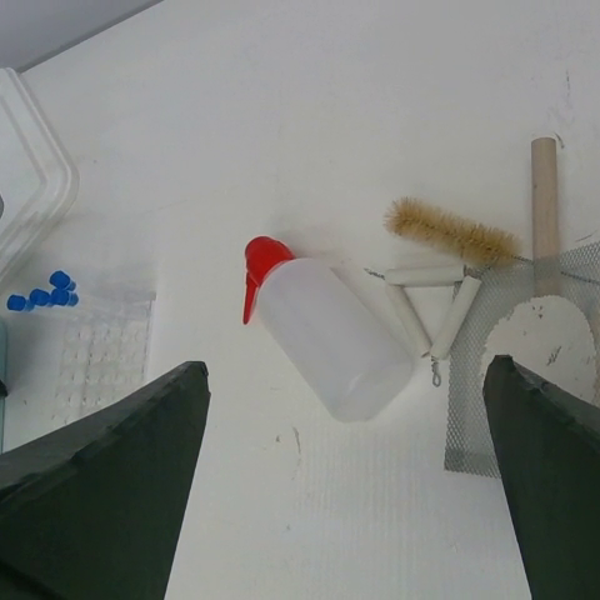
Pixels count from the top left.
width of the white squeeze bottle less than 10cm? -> yes
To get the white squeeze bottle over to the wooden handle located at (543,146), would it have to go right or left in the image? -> right
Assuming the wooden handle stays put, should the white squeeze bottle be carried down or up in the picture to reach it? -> up
